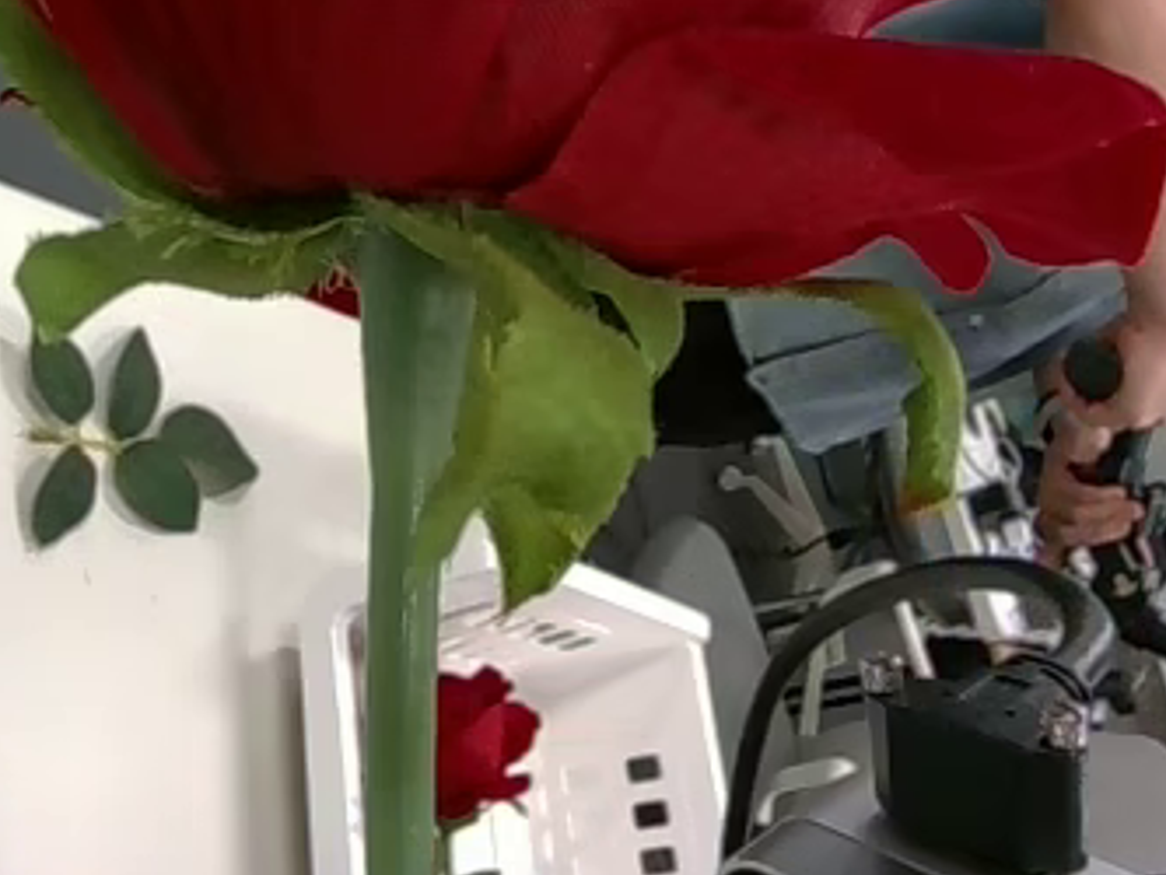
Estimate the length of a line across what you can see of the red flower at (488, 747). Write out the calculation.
True span ≈ 6.0 cm
Endpoints: (488, 670), (488, 803)
Span in the image = 803 - 670 = 133 px
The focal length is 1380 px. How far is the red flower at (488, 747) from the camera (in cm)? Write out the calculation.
Distance from the camera = focal length × true span / span in the image = 1380 × 6.0 / 133 = 62.3 cm
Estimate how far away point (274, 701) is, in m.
0.644
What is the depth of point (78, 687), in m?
0.542
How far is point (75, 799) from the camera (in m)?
0.522
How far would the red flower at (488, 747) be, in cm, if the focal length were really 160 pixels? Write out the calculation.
Distance from the camera = focal length × true span / span in the image = 160 × 6.0 / 133 = 7.2 cm
